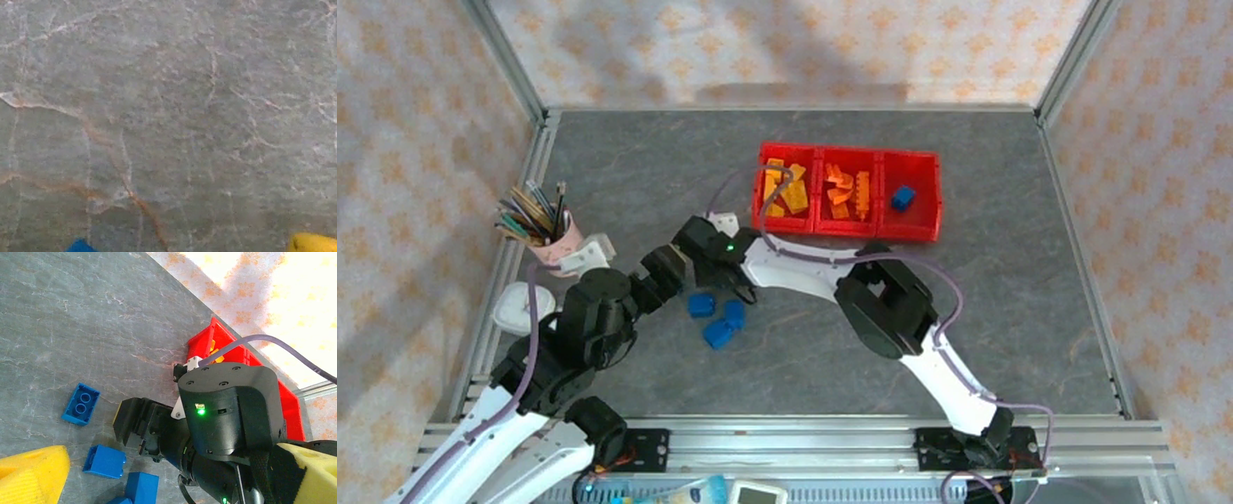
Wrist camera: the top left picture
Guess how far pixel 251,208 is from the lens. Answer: ~101 mm
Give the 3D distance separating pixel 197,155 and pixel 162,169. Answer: ~8 mm
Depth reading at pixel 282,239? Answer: ~101 mm
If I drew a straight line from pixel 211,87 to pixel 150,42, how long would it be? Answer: ~17 mm
